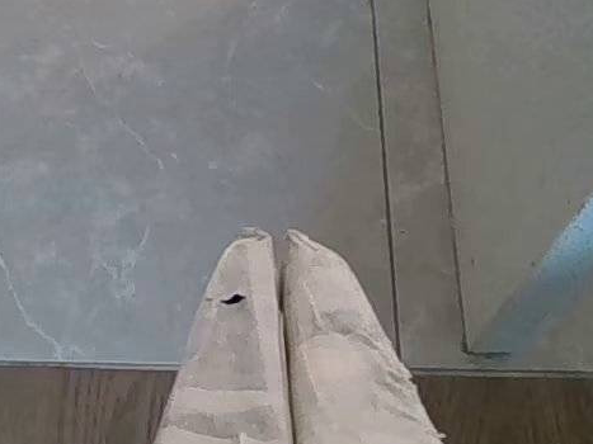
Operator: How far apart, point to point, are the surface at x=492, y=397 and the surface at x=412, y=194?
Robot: 21 centimetres.
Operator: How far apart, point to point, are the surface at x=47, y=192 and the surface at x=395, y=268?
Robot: 34 centimetres.
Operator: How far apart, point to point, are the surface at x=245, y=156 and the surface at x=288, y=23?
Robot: 18 centimetres.
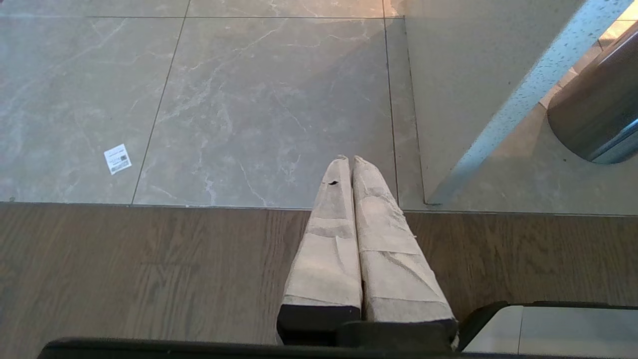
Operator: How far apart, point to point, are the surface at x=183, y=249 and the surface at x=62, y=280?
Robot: 26 centimetres.
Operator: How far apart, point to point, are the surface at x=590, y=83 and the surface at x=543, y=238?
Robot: 35 centimetres.
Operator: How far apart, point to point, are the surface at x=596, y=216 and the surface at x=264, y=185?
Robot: 76 centimetres.
